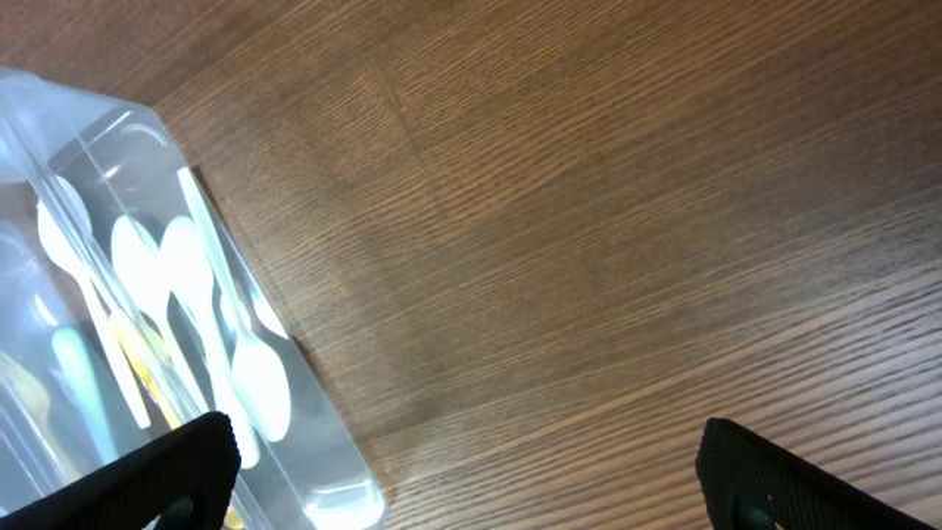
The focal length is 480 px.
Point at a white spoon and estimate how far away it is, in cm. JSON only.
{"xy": [187, 271], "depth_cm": 28.7}
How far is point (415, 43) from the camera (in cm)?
24.4
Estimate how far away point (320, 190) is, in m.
0.267
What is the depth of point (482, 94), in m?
0.243
